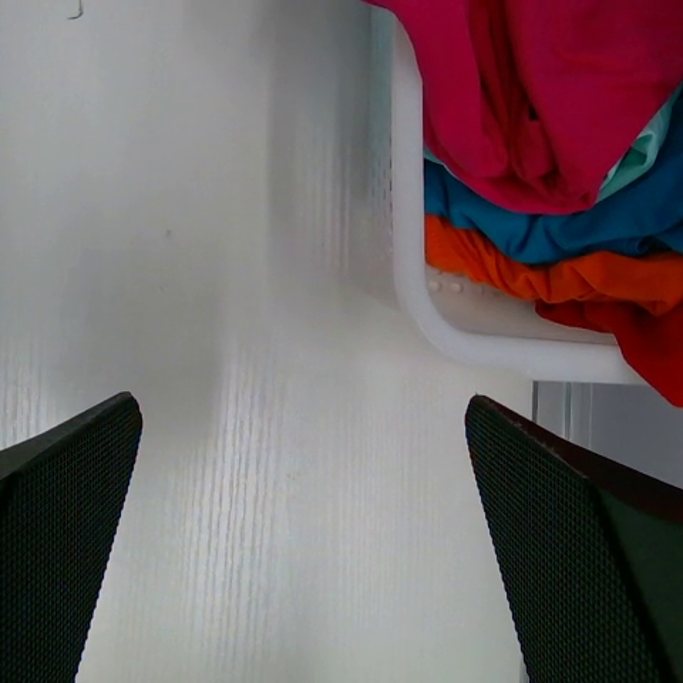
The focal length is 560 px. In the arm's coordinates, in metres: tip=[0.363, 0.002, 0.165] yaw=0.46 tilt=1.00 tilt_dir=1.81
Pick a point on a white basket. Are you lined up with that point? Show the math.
White basket: at (473, 335)
Where the gripper would land if lowered vertically: (211, 398)
Error right in the picture ≈ 0.087 m
Error up in the picture ≈ 0.027 m
Picture right, in the arm's axes = (cos(yaw), sin(yaw)) = (cos(0.46), sin(0.46)) = (0.896, 0.444)
Picture up, in the arm's axes = (-sin(yaw), cos(yaw)) = (-0.444, 0.896)
Move = error right × picture right + error up × picture up = 0.087 × (0.896, 0.444) + 0.027 × (-0.444, 0.896) = (0.066, 0.063) m
New position = tip + move = (0.363, 0.002) + (0.066, 0.063) = (0.429, 0.065) m
Distance to move = √(0.066² + 0.063²) = 0.091 m
Lined up (within 0.02 m)? 0.091 ≥ 0.02, so no
